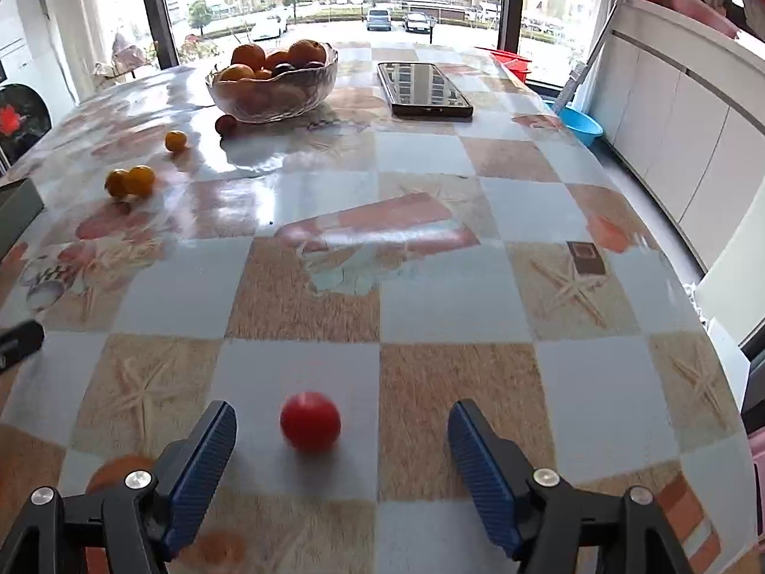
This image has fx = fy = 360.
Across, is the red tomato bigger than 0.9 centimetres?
Yes.
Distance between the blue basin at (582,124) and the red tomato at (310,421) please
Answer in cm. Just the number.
188.1
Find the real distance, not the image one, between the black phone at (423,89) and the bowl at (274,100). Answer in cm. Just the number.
14.7
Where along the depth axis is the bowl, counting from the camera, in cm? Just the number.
26.1
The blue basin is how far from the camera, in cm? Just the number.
125.7
